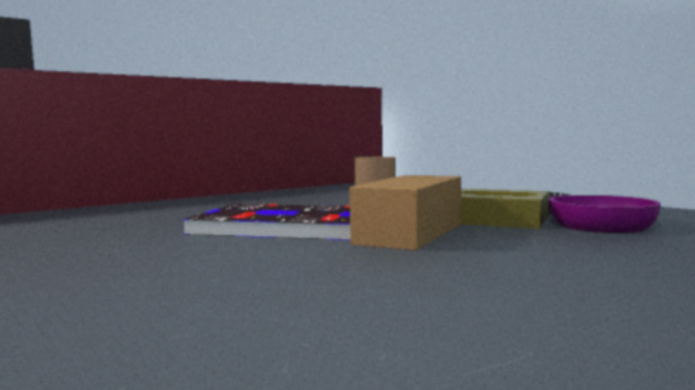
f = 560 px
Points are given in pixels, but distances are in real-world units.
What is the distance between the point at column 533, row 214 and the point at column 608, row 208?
about 9.7 centimetres
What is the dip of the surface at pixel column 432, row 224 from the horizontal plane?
about 90°
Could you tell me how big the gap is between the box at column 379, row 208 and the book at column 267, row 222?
about 0.7 centimetres
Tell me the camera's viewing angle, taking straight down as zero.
about 83°
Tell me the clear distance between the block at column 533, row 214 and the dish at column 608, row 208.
about 0.7 centimetres
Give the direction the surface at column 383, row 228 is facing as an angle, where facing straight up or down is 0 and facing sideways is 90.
about 90°
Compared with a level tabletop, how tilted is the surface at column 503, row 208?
about 90°
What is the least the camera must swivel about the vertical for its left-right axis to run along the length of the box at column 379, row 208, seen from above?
about 63°
